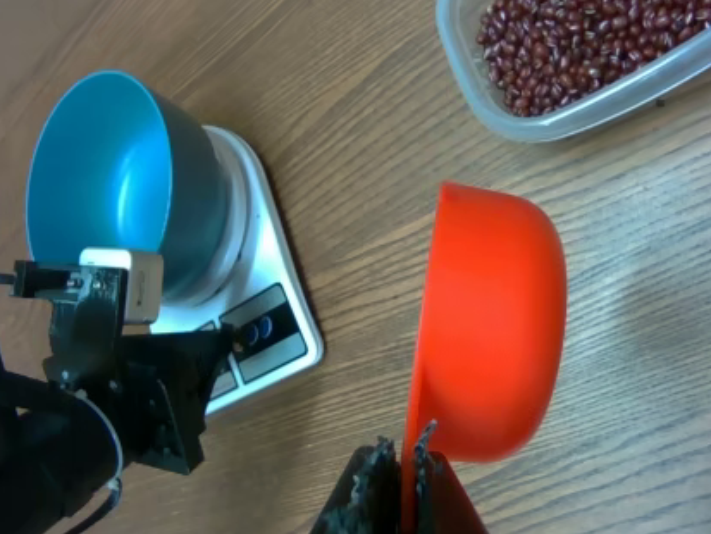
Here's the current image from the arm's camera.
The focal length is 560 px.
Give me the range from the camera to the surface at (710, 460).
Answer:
26.2 centimetres.
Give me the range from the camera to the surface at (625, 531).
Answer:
28.3 centimetres.
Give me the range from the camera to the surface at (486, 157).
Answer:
34.4 centimetres.
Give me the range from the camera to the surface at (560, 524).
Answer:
30.3 centimetres.
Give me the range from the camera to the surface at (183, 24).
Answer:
51.9 centimetres.
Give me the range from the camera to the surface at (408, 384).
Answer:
36.5 centimetres.
